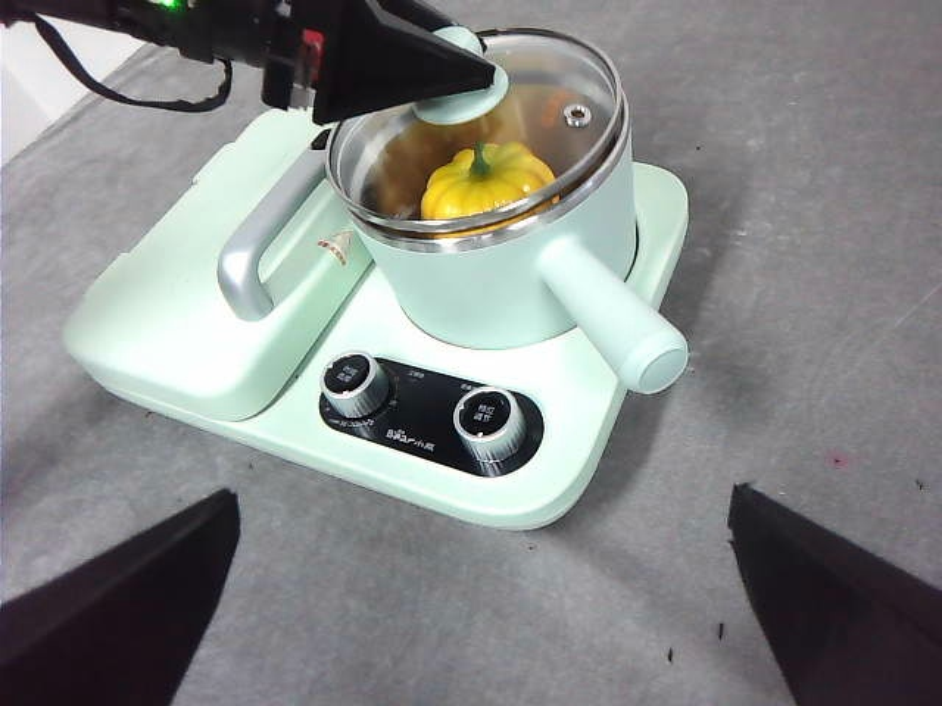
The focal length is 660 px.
If the gripper kept going straight, would its path pass the yellow pumpkin at x=486, y=177 more than 40 millimeters away? no
Looking at this photo, which direction (right or left) should the gripper shift to line up with the lid at x=551, y=81? right
If the goal is to widen the gap to the lid at x=551, y=81, should the gripper travel up or down in the image? down
